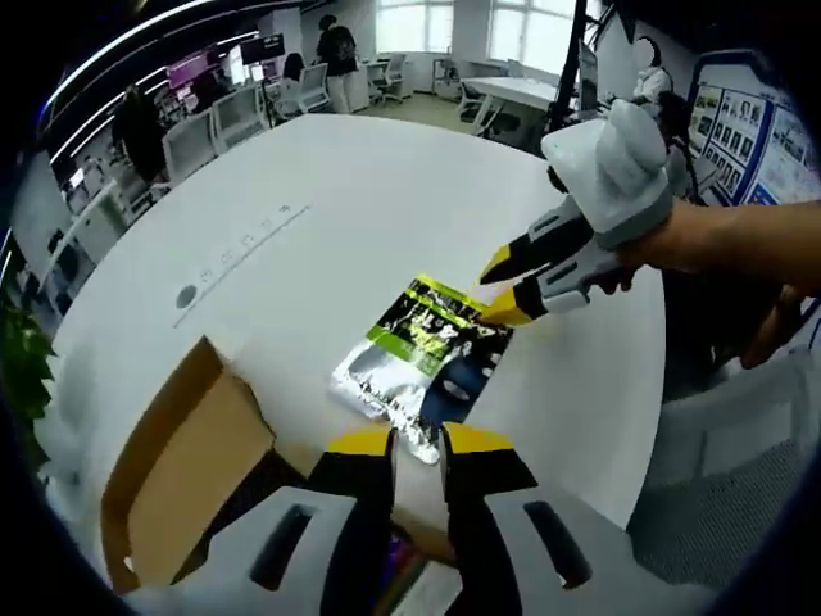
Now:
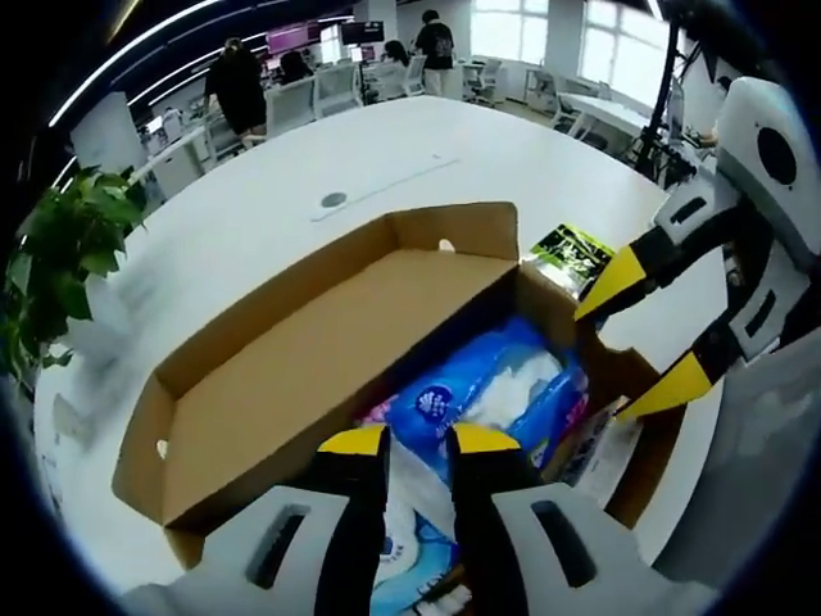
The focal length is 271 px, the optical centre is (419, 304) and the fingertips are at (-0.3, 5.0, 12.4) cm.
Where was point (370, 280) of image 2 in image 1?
[201, 419]
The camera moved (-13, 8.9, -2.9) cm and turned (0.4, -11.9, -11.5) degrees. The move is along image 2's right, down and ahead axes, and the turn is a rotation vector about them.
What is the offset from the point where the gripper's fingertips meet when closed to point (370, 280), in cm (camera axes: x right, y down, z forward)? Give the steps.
Match in image 1: (201, 419)
Lens distortion: too large to triangulate
Depth ≈ 23.0 cm
Right of the camera ≈ -4.3 cm
Down from the camera ≈ -2.1 cm
Offset = (right, down, depth) - fingertips = (-4.3, -2.1, 23.0) - (-0.3, 5.0, 12.4) = (-4.0, -7.1, 10.6) cm
Between the fingers? no
